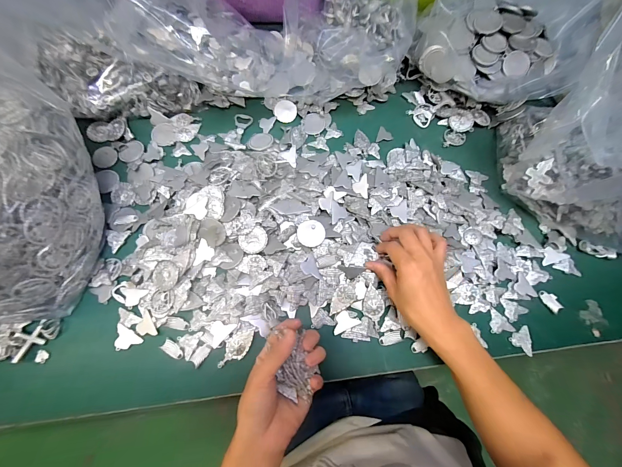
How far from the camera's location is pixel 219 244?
37.7 cm

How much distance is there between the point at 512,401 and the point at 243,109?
1.722ft

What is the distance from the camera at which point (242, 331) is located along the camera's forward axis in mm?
352

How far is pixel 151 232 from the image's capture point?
391mm

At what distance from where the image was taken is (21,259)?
0.286 metres

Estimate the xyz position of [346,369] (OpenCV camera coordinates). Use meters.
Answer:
(0.044, 0.171, 0.351)

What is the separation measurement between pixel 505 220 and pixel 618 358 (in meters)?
1.121

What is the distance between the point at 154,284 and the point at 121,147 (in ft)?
0.752

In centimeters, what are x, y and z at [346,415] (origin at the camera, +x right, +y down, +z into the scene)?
(5.3, 27.1, 41.6)

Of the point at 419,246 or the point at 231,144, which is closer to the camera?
the point at 419,246

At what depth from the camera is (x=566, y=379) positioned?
948 millimetres

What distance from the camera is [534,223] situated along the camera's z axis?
0.410 metres

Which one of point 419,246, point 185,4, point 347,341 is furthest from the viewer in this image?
point 185,4

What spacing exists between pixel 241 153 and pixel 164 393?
34.2cm

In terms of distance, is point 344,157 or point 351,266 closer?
point 351,266

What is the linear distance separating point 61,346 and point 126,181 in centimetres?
23.3

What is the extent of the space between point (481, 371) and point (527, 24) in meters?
0.513

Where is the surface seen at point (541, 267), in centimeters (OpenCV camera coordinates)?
(32.0, 4.7, 38.8)

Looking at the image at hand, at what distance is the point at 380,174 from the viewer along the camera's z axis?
421 mm

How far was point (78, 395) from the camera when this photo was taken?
0.328m

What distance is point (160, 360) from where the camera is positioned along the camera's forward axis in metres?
0.351

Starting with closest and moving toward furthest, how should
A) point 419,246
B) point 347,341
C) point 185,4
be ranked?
point 419,246
point 347,341
point 185,4

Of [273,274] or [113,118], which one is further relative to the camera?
[113,118]
